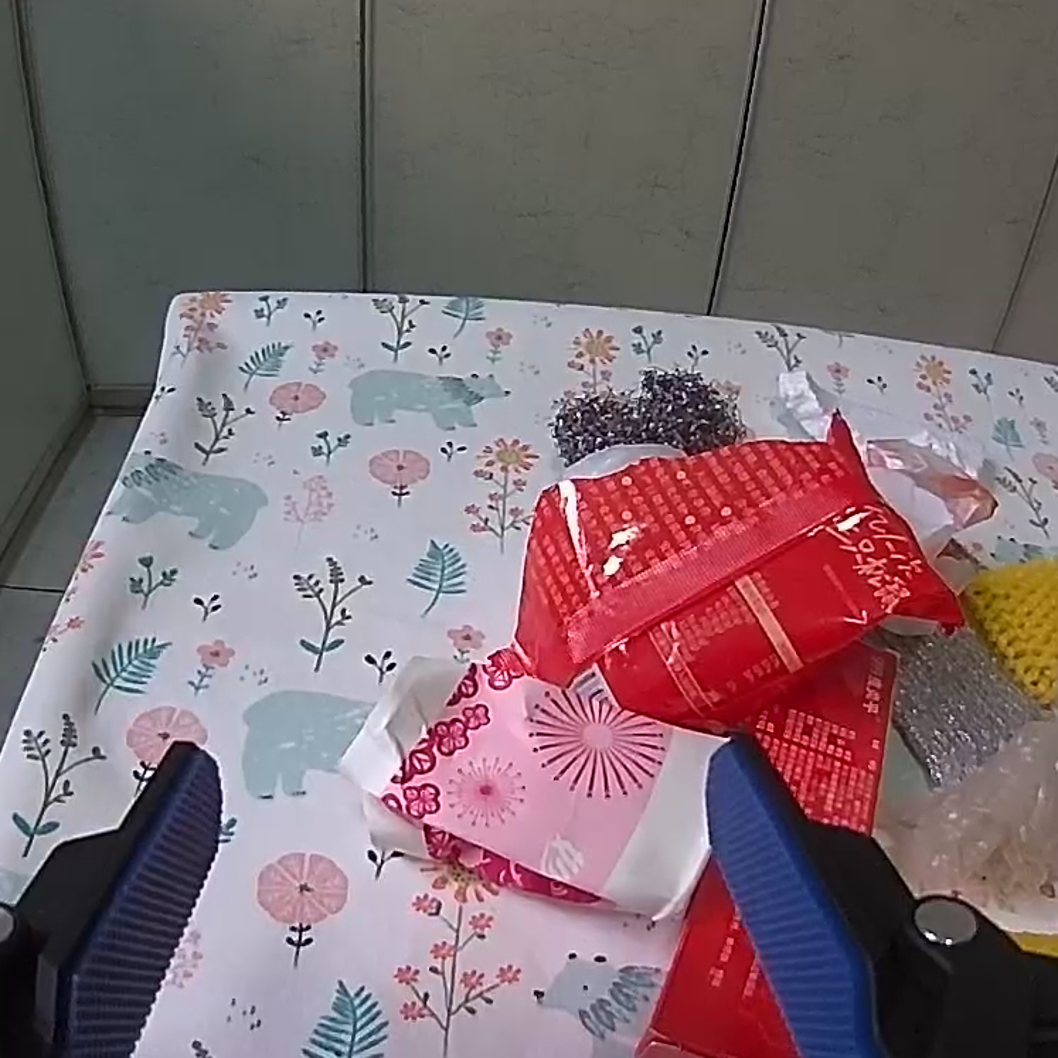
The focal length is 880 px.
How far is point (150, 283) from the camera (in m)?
0.970
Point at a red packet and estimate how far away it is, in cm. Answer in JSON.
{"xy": [715, 1028], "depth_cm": 16.0}
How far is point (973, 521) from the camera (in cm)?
27.1
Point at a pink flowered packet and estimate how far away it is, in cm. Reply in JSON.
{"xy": [558, 792], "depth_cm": 18.8}
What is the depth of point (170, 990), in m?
0.181
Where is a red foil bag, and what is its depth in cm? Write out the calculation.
Pixel: (715, 574)
Edges: (695, 456), (759, 712)
Apparent span = √((759 - 695)² + (712 - 456)²) = 264 px
Actual span ≈ 6.9 cm
Depth = focal length × actual span / apparent span = 880 × 6.9 / 264 = 23.0 cm
